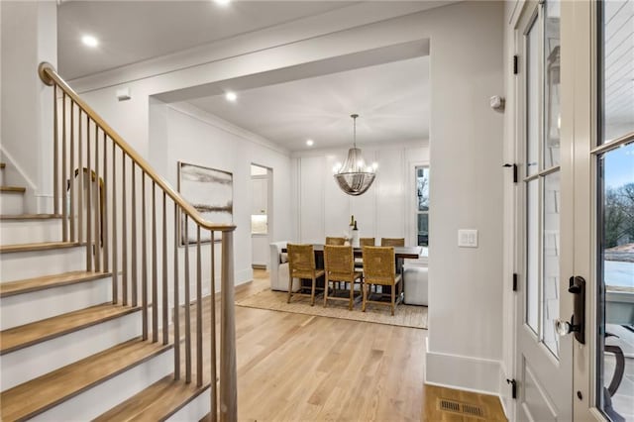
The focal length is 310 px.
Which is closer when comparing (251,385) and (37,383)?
(37,383)

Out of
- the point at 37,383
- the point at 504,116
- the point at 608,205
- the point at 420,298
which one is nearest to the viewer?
the point at 608,205

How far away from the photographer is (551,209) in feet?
4.38

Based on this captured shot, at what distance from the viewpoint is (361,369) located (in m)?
2.57

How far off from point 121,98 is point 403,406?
3.90 meters

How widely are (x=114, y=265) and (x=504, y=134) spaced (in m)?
2.76

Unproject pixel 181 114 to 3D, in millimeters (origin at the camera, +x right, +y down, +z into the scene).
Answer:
(-1951, -1394, 4441)

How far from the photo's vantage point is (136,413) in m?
1.61

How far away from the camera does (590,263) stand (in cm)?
89

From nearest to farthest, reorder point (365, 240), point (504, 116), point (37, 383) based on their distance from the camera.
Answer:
1. point (37, 383)
2. point (504, 116)
3. point (365, 240)

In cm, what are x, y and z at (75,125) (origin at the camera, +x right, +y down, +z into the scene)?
(-263, -93, 335)

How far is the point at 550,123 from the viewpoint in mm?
1333

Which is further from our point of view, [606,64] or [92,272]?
[92,272]

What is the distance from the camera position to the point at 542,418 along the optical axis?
4.36ft

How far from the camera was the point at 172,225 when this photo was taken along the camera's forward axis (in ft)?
12.9

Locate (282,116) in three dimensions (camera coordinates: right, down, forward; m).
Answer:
(-0.55, -1.52, 4.95)

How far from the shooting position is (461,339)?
2.20 m

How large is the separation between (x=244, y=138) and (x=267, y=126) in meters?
0.58

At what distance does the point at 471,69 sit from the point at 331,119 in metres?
3.03

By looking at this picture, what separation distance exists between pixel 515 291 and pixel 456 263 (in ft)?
1.48

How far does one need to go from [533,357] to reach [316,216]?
19.5 feet

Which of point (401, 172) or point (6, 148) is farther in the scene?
point (401, 172)

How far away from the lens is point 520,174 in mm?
1785
